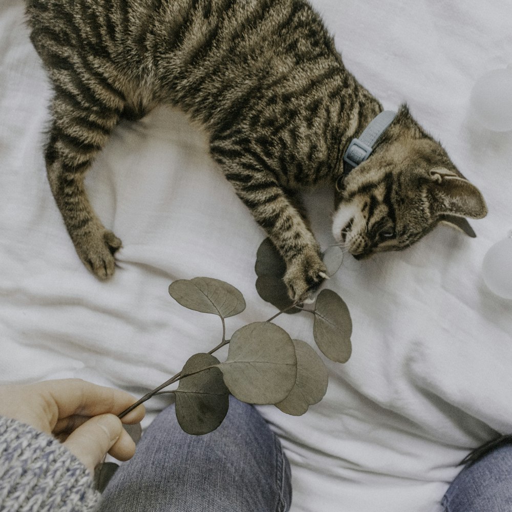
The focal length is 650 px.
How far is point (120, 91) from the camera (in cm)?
66.7
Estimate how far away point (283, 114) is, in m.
0.640
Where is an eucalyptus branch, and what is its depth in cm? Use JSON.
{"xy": [253, 351], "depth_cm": 44.6}
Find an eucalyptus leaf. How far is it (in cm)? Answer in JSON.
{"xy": [201, 395], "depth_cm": 45.4}
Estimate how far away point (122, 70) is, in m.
0.655
